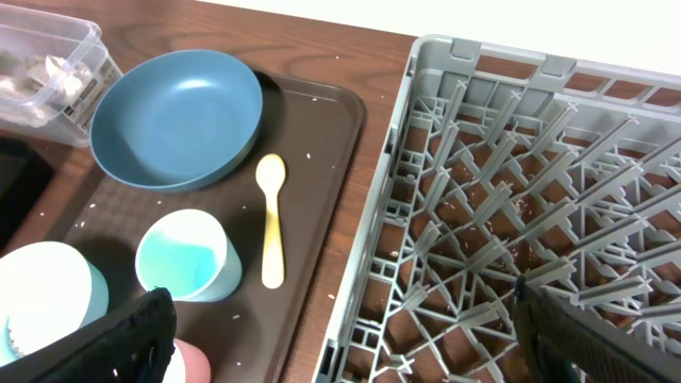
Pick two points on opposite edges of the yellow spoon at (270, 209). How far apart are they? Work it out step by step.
True span ≈ 15.6 cm
Edges: (270, 154), (270, 287)
Span in pixels = 287 − 154 = 133 px
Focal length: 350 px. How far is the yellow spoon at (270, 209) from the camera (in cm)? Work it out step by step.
Depth = focal length × true span / span in pixels = 350 × 15.6 / 133 = 41.1 cm
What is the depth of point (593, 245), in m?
0.331
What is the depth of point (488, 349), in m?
0.314
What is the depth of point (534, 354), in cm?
8.7
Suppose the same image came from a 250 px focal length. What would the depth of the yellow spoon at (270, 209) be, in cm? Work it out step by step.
Depth = focal length × true span / span in pixels = 250 × 15.6 / 133 = 29.3 cm
